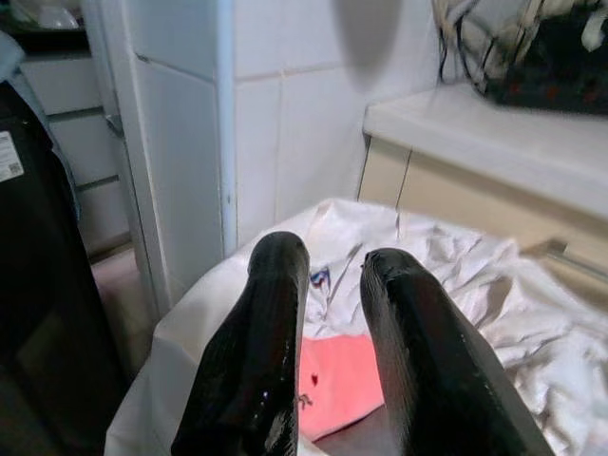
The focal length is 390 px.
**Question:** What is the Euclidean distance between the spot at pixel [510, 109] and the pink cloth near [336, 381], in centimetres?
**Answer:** 42.7 centimetres.

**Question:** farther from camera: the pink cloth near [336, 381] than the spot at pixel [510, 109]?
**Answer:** Nope.

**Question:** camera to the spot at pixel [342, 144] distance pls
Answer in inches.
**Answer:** 18.3 inches.

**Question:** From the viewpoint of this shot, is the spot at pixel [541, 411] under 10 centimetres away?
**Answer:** Nope.

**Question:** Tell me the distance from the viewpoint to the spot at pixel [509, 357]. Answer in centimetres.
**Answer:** 30.3 centimetres.

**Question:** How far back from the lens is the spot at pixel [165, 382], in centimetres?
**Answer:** 27.1 centimetres.

